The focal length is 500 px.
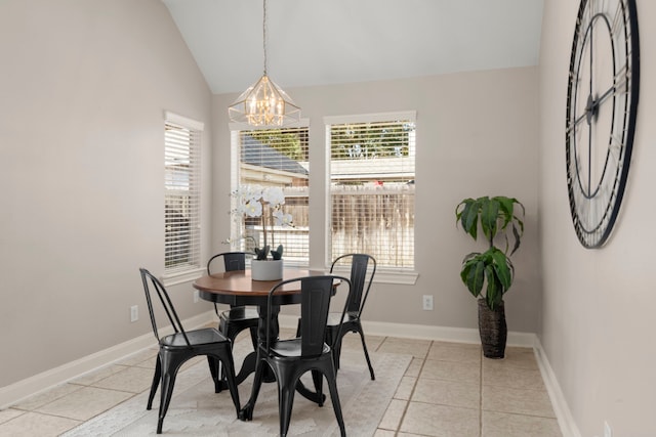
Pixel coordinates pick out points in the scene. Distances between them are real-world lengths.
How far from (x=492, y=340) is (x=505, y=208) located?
1058mm

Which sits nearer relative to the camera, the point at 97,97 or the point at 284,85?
the point at 97,97

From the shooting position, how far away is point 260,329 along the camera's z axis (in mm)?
2994

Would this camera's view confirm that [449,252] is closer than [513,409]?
No

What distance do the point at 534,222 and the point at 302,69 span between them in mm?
2567

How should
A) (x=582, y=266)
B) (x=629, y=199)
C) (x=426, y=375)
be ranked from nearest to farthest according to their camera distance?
(x=629, y=199)
(x=582, y=266)
(x=426, y=375)

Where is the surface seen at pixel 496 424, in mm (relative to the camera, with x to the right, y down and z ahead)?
(944, 1153, 2787)

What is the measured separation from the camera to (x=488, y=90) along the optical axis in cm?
440

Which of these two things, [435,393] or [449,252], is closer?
[435,393]

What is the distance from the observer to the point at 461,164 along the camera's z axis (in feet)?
14.7

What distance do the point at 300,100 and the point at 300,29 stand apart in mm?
740

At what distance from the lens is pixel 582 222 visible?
2252mm

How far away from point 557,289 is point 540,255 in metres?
1.01

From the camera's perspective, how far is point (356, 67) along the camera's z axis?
4.66 m

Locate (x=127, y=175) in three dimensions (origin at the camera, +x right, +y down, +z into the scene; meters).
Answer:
(-1.63, -0.35, 4.04)

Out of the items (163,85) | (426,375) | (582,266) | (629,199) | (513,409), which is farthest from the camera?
(163,85)

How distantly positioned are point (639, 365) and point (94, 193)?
3521mm

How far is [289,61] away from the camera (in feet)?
15.8

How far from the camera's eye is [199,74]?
507 centimetres

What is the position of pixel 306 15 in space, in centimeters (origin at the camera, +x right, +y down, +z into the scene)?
(-18, -178, 437)

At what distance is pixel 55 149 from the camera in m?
3.37

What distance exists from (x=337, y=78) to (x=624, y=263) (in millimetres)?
3600

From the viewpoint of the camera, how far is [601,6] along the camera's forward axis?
194 cm
